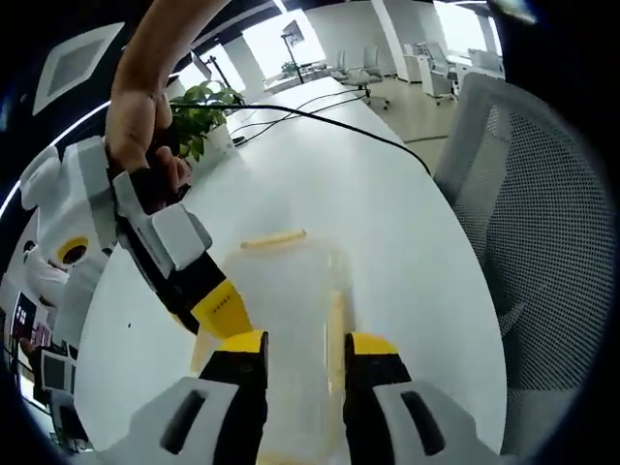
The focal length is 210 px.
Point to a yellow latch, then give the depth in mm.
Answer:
(273, 238), 284 mm

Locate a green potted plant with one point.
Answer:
(203, 111)

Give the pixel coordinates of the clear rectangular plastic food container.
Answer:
[291, 320]

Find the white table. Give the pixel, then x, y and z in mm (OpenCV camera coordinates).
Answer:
(407, 232), at (116, -8, 216)

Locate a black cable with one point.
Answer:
[320, 118]

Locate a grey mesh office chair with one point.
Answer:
(542, 213)

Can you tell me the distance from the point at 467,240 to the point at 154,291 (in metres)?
0.32

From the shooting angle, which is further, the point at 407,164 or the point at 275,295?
the point at 407,164

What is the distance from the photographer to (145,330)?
25.9 centimetres

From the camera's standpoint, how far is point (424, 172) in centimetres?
26.5

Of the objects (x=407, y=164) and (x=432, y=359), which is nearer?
(x=432, y=359)

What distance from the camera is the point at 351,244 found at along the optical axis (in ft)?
0.77

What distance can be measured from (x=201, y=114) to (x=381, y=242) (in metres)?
0.62

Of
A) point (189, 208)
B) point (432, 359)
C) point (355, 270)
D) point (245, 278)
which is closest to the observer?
point (432, 359)

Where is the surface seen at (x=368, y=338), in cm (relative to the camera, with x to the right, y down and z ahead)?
(3.3, 5.3, 9.8)

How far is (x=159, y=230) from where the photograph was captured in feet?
0.26

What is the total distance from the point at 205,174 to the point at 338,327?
0.62m

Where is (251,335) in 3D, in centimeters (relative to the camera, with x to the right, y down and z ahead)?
(-3.1, 5.4, 10.4)

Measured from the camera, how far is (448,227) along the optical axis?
19.9cm

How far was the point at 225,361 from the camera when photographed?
0.07m

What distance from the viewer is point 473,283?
15.1cm

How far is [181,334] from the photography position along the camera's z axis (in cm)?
23.1

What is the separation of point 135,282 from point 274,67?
5.46 metres
